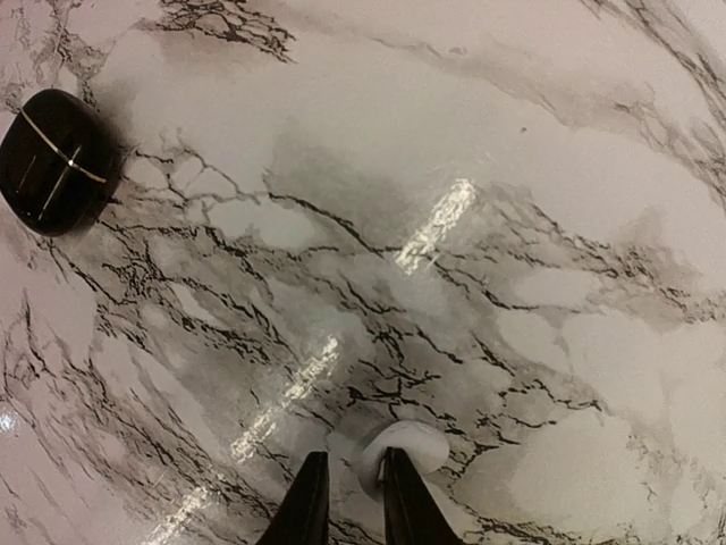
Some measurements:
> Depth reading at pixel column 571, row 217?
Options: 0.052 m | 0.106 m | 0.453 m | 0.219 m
0.106 m
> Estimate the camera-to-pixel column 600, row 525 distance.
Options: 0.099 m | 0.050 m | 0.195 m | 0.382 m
0.099 m
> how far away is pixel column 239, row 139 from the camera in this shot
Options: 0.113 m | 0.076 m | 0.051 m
0.113 m
